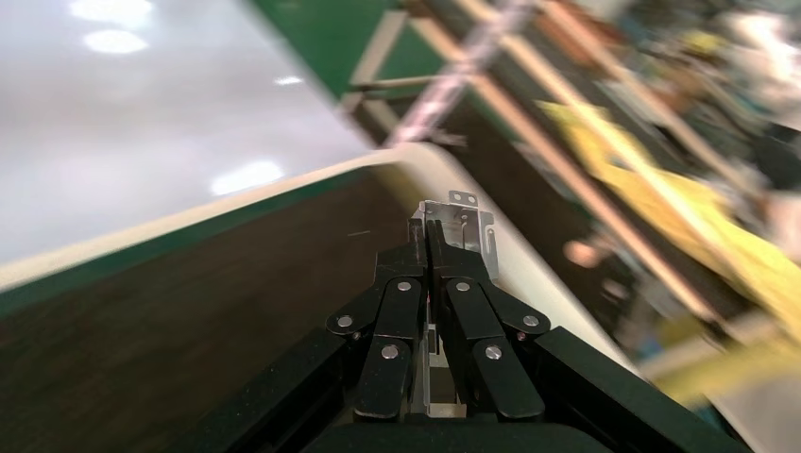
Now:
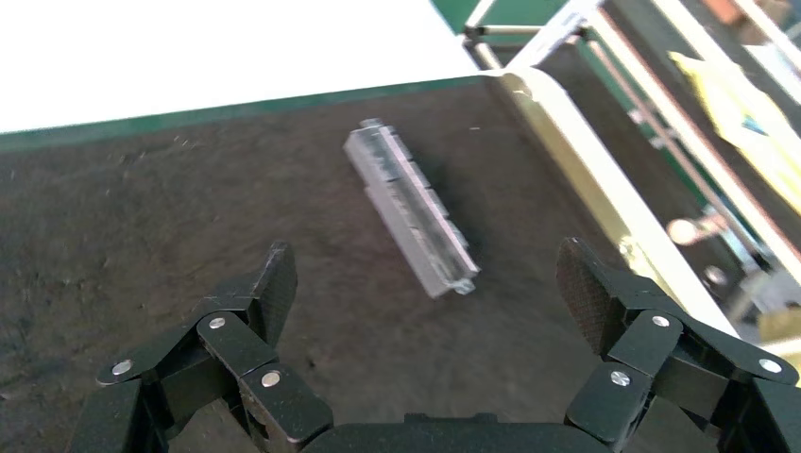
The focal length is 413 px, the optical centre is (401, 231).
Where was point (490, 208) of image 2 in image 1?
hidden
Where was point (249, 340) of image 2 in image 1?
on the gripper
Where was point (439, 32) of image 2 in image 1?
[320, 111]
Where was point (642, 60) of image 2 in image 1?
[516, 110]
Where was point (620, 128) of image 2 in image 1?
[508, 165]
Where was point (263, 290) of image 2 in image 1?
on the gripper
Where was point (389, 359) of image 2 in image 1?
out of view
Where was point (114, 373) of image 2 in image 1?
on the gripper
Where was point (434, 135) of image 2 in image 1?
[315, 252]
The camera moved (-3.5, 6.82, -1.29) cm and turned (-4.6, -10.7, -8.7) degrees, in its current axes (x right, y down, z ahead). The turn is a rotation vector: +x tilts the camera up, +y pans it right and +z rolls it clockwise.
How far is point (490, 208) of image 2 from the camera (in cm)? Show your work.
In image 1: hidden, so can't triangulate
Depth by eye ≈ 35.0 cm
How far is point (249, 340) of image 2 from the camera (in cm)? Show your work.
In image 1: it moves with the camera, so can't triangulate
Depth by eye ≈ 9.8 cm
